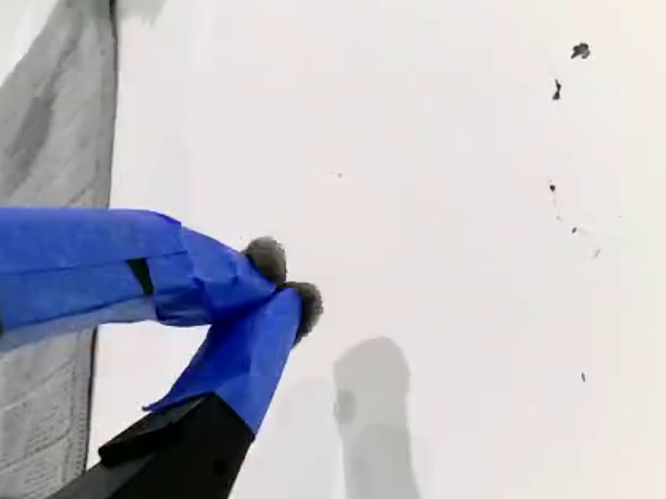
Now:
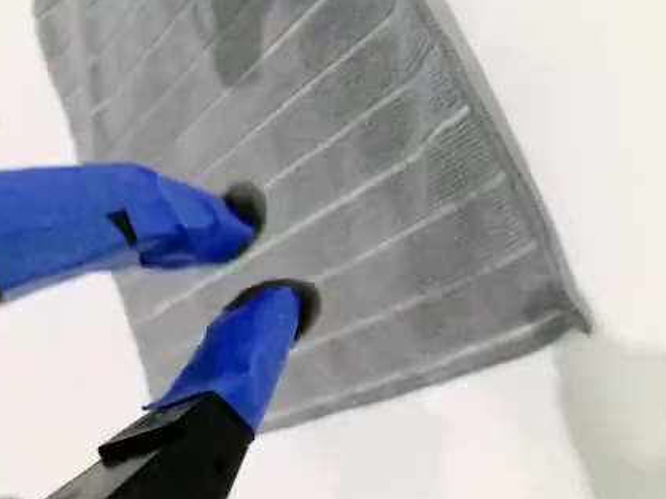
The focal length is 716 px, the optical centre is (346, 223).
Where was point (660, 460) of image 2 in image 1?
out of view
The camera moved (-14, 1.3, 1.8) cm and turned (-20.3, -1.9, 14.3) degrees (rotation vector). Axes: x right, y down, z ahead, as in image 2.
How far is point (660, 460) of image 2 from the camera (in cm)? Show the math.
Match in image 1: out of view, so can't triangulate
Depth: about 21.1 cm
